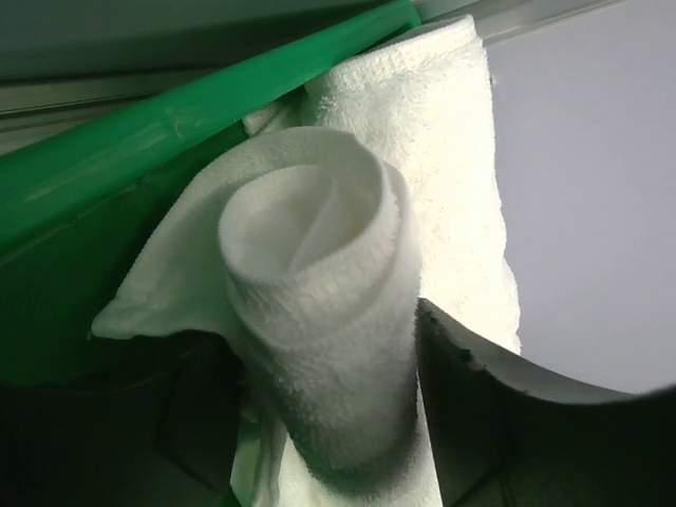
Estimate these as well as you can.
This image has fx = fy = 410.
Length of the straight line joining the point at (57, 207) and the point at (171, 78), in millimeters?
Answer: ~138mm
Could you estimate how far the point at (487, 47) is from the camera, in millimeters?
Answer: The depth is 238mm.
Which of the two, the point at (420, 96) or the point at (230, 294), is further from the camera?
Answer: I'd go with the point at (420, 96).
How far is the point at (57, 207) from where the picture was taken, in millimeters?
Answer: The depth is 70mm.
